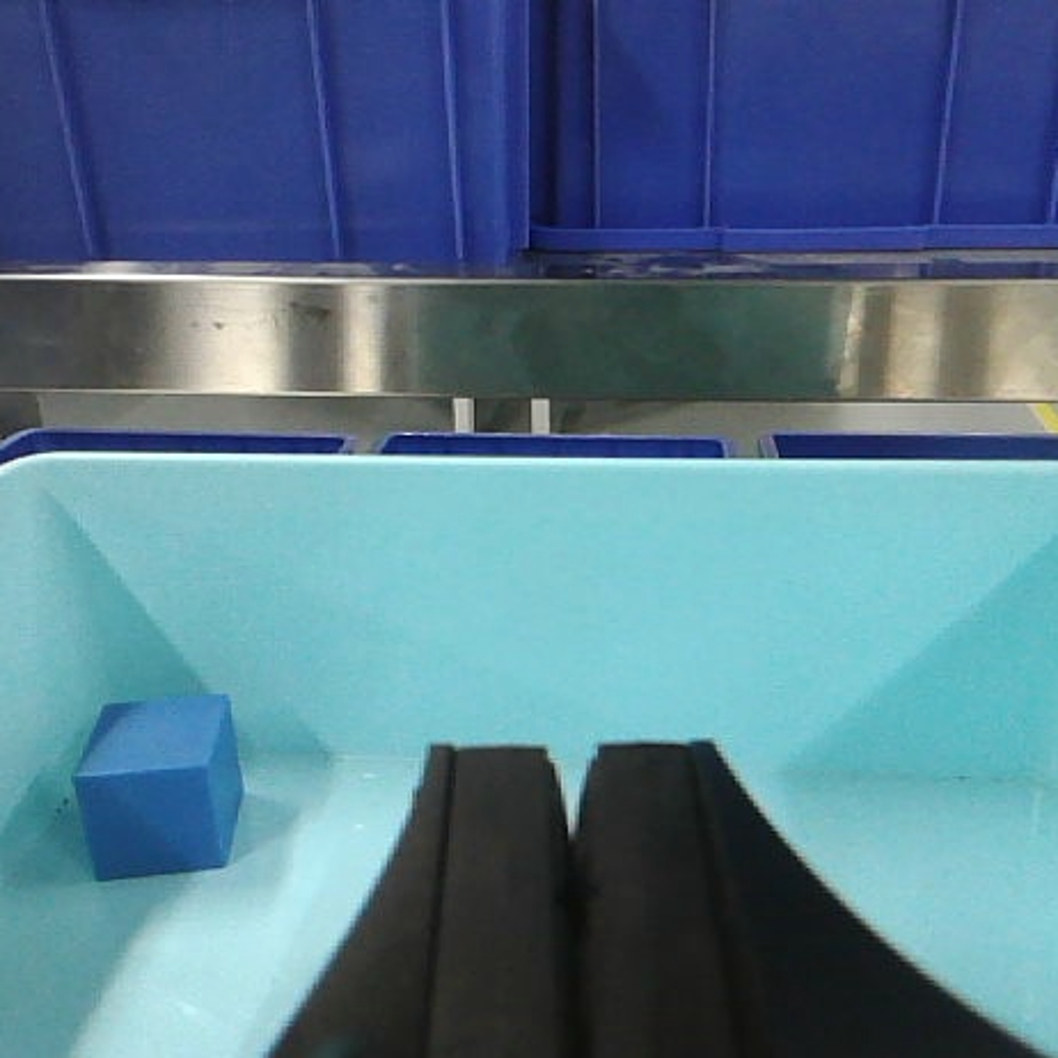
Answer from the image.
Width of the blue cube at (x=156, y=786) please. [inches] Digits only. 1.8
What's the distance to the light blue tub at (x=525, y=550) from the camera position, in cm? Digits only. 33.1
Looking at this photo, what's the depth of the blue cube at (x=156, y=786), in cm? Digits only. 30.2
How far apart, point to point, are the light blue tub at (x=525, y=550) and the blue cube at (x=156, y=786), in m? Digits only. 0.119
